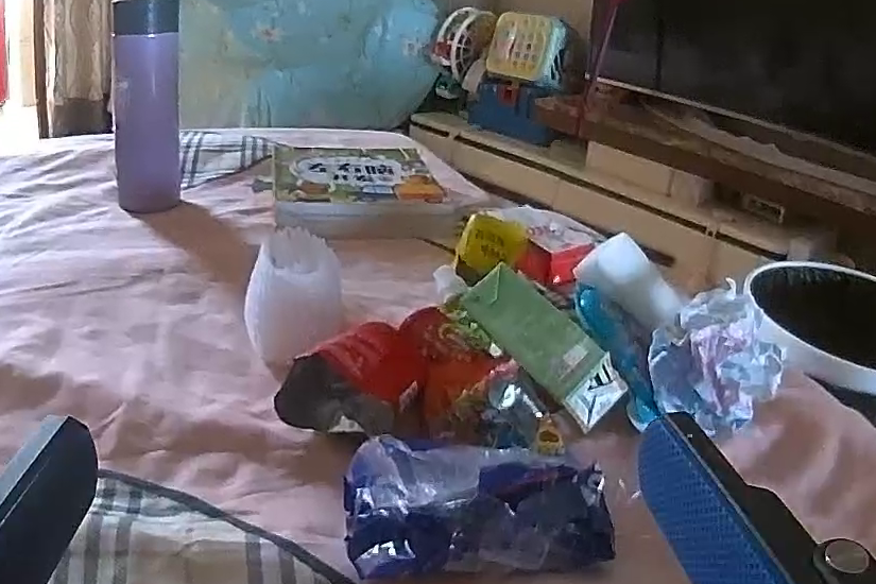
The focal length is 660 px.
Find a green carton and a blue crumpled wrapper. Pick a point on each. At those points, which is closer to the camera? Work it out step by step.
Green carton: at (537, 344), depth: about 34.4 cm
Blue crumpled wrapper: at (474, 509), depth: about 23.3 cm
Comparison: 23.3 < 34.4
Closer to the camera: blue crumpled wrapper
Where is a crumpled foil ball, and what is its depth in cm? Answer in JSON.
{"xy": [713, 360], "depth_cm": 33.0}
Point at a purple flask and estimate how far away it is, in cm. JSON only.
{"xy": [147, 105], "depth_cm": 58.8}
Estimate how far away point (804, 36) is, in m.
1.193
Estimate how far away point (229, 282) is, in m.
0.492
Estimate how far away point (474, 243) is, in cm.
51.7
